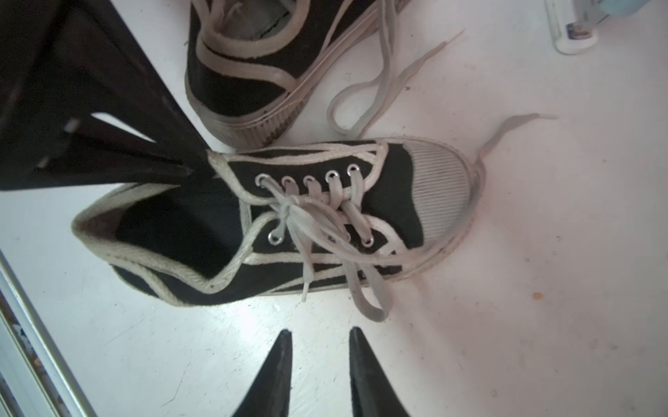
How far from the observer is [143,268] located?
0.121m

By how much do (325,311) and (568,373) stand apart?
19.4 cm

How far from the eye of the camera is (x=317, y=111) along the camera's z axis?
203 millimetres

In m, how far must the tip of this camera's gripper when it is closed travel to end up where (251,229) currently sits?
0.070

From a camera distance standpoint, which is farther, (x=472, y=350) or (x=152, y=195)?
(x=472, y=350)

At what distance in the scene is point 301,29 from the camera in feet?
0.483

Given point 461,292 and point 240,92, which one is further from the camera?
point 461,292

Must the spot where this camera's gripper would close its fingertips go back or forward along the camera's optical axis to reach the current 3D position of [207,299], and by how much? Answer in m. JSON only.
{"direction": "forward", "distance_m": 0.036}

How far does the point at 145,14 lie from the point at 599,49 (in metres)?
0.412

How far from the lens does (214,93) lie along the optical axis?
0.155 m

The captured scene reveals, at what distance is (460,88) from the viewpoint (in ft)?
0.674

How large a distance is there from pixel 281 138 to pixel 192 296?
0.129m

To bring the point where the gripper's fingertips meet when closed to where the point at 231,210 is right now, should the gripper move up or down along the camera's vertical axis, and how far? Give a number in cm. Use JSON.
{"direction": "up", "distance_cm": 5.0}

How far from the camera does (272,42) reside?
0.140m

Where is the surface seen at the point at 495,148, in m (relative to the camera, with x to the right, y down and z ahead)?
(0.146, -0.048, 0.200)

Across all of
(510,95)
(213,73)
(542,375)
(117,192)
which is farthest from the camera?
(510,95)

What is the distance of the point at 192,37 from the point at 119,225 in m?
0.114

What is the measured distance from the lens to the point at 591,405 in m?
0.179

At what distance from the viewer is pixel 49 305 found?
19.1 cm

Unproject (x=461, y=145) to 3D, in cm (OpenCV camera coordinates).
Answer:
(11.7, -5.0, 20.0)

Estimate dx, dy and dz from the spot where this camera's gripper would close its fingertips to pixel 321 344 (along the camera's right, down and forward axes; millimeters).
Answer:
(-2, 50, 90)

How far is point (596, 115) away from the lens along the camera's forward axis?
202 mm

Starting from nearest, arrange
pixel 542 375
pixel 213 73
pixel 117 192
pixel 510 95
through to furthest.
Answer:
pixel 117 192
pixel 213 73
pixel 542 375
pixel 510 95

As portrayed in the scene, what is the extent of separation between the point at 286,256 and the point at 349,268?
1.71 inches

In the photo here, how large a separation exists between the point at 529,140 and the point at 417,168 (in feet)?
0.371

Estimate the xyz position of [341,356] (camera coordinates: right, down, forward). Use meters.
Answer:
(0.013, 0.109, 0.184)

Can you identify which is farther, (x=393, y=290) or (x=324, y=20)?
(x=393, y=290)
